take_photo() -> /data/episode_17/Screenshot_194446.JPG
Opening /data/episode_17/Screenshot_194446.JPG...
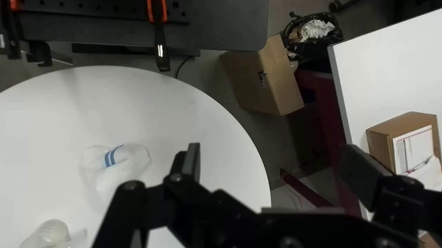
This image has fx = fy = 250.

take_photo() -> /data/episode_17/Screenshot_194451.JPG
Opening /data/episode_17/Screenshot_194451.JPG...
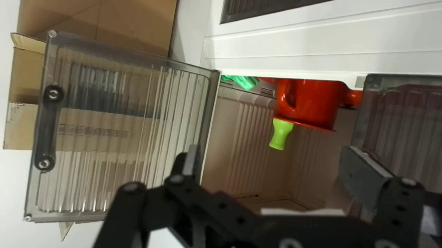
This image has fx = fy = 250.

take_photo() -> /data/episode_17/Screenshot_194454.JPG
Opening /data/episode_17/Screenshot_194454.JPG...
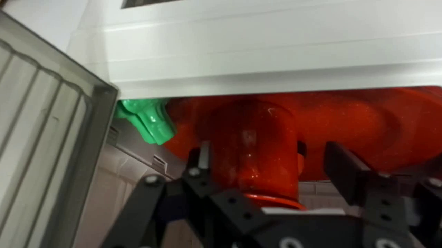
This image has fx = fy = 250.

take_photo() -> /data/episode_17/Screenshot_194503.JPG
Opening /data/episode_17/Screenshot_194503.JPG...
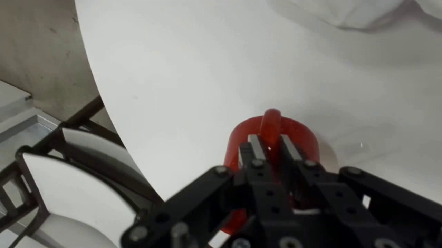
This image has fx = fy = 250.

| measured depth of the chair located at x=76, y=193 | 86.2 centimeters |
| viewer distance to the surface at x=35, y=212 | 102.6 centimeters |
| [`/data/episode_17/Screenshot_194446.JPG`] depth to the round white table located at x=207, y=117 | 69.4 centimeters |
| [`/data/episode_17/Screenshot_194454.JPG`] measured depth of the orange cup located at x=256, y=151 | 18.8 centimeters |
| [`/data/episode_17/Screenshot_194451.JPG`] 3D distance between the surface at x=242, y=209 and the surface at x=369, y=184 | 8.0 centimeters |
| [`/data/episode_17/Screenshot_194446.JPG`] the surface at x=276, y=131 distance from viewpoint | 160.0 centimeters |
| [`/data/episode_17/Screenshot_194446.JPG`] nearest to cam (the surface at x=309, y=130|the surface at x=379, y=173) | The surface at x=379, y=173 |
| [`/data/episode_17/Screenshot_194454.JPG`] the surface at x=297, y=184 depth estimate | 19.7 centimeters |
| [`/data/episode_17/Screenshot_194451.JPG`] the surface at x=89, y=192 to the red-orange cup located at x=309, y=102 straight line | 29.0 centimeters |
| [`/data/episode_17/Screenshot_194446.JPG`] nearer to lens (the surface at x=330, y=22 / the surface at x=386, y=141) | The surface at x=386, y=141 |
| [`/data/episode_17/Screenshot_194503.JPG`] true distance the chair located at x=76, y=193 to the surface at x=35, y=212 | 33.2 centimeters |
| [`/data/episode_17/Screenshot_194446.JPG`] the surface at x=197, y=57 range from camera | 141.6 centimeters |
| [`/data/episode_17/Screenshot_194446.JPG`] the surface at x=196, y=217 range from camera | 9.5 centimeters |
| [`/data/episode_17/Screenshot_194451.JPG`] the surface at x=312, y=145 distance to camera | 51.7 centimeters |
